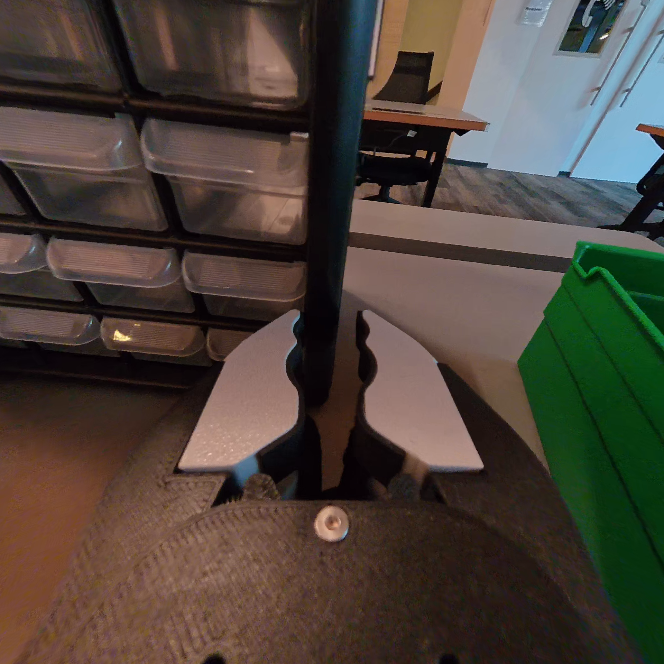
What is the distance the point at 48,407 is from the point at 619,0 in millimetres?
5274

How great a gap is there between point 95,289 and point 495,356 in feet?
0.93

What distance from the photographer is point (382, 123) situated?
1391 mm

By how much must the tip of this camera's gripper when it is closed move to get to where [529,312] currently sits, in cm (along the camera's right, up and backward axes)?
(20.7, 1.3, -14.7)

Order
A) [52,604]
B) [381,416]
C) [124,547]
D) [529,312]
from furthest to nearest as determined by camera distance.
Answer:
[529,312] → [52,604] → [381,416] → [124,547]

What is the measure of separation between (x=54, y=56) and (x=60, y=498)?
0.19m

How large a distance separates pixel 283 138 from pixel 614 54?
17.071 ft

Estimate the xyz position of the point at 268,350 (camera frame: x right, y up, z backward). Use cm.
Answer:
(-2.3, -0.6, -9.9)

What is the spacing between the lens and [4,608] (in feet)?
0.37

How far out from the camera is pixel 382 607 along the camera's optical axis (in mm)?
41

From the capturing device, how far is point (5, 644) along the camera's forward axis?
0.11m

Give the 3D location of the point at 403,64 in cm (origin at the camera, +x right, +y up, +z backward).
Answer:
(46.5, 174.3, -181.3)

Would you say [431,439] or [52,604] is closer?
[431,439]

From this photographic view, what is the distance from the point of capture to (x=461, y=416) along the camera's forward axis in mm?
75

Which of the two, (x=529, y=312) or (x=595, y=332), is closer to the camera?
(x=595, y=332)

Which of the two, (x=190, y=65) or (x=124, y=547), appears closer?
(x=124, y=547)

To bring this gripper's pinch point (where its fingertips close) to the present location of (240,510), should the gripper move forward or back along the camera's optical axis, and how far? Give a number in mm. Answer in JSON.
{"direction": "back", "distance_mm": 93}

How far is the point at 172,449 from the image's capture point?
6.6 cm

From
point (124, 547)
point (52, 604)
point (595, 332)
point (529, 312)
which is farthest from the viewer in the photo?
point (529, 312)

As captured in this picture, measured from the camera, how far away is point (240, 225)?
0.12 meters

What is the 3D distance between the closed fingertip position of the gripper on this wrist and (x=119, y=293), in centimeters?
11.3

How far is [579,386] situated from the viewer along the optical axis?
0.507ft

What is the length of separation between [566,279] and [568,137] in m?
5.04

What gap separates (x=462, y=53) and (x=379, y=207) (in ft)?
15.91

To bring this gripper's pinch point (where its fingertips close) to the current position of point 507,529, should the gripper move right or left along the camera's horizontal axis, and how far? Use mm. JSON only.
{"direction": "right", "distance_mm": 34}

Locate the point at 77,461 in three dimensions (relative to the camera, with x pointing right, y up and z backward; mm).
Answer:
(-142, -72, -156)

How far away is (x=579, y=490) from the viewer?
0.14m
